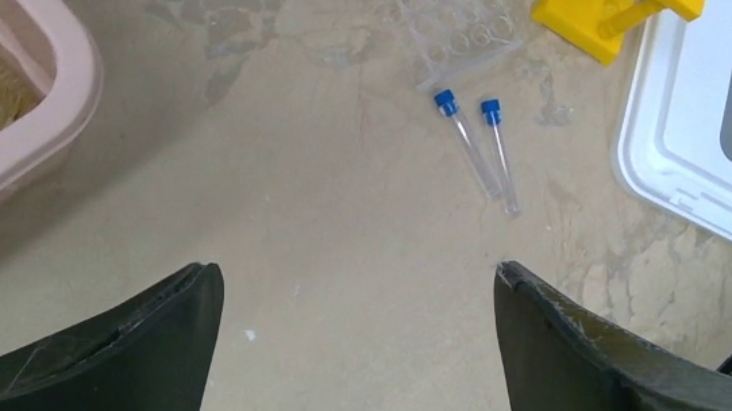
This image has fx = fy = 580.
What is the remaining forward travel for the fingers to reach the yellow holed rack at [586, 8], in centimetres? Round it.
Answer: That'd be 32 centimetres.
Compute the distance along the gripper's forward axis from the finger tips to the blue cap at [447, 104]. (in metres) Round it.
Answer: 0.23 metres more.
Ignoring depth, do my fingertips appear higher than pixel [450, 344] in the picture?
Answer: Yes.
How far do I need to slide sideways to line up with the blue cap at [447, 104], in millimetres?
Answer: Approximately 50 millimetres right.
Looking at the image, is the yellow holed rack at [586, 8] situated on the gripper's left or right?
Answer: That's right.
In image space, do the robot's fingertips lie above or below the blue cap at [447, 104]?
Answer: The robot's fingertips appear below the blue cap at [447, 104] in the camera image.
